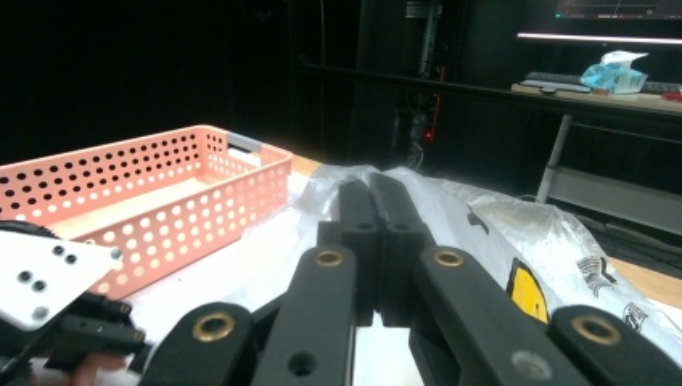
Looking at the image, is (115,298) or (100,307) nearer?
(100,307)

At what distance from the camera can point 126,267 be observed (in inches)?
12.19

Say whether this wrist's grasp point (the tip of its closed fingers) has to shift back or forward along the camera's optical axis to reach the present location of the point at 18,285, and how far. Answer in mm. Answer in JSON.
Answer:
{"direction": "forward", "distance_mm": 56}

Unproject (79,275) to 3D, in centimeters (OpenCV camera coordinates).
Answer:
(-14.3, 4.5, 19.0)

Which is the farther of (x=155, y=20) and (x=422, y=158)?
(x=422, y=158)

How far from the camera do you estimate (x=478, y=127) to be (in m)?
1.777

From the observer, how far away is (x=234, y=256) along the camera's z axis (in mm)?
382

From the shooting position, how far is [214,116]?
1.370 metres

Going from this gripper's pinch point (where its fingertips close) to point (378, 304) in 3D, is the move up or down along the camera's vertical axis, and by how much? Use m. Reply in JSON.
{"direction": "down", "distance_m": 0.021}

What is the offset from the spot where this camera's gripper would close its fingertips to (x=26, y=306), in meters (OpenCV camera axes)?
(-0.162, 0.049, 0.057)

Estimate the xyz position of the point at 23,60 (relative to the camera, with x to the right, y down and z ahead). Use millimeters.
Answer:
(-806, -337, 885)

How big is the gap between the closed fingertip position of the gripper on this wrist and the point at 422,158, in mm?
1953

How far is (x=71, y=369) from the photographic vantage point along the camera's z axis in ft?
0.764

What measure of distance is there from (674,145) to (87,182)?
201.6 centimetres

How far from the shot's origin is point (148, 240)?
0.319m

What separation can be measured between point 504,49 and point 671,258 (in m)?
1.204

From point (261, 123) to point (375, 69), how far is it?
548mm

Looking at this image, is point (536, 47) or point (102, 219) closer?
point (102, 219)

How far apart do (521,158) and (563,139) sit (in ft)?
0.750

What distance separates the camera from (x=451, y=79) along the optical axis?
1.962m

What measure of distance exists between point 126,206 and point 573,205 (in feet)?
5.497

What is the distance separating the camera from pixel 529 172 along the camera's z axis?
5.153ft

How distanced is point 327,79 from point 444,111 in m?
0.782

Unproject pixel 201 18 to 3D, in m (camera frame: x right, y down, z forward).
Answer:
(-0.482, -0.607, 1.209)

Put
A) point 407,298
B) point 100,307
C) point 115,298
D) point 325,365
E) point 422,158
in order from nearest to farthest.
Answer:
point 325,365 < point 407,298 < point 100,307 < point 115,298 < point 422,158

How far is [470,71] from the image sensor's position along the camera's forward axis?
1880 mm

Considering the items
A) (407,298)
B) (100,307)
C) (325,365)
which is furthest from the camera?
(100,307)
